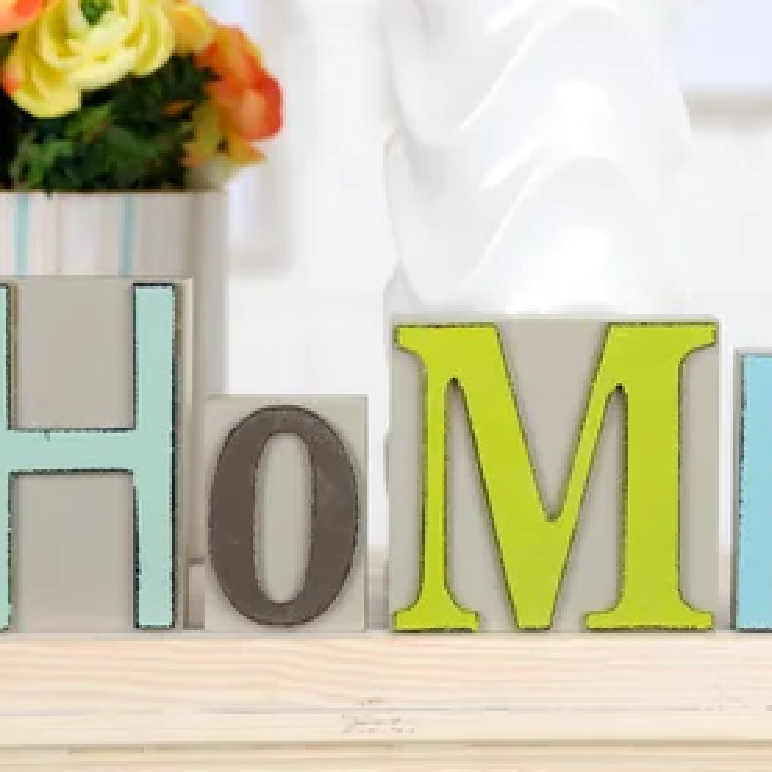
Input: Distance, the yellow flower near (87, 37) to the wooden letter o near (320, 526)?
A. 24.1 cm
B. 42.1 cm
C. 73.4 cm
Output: A
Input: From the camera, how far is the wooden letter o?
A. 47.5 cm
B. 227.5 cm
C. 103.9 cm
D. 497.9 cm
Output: C
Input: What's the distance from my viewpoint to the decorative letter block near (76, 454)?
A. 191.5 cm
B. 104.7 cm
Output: B
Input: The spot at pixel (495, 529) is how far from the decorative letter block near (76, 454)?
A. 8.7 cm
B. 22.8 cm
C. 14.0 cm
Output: C
